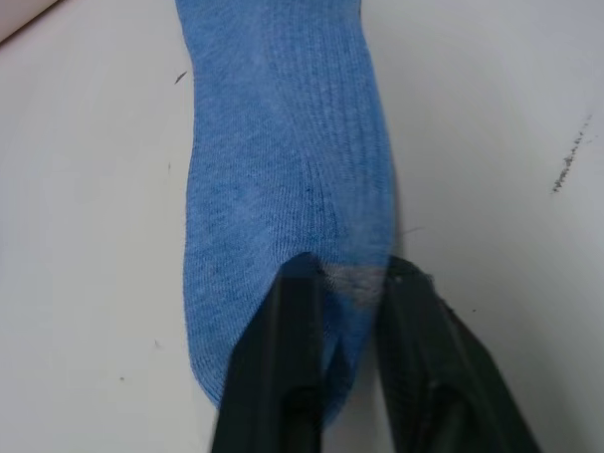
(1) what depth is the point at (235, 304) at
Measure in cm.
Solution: 10.7 centimeters
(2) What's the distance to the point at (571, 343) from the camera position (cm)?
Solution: 8.4 centimeters
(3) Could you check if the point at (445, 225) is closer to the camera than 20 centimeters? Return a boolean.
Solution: True
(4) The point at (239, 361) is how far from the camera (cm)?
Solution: 6.6 centimeters
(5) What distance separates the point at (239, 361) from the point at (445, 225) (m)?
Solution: 0.063 meters
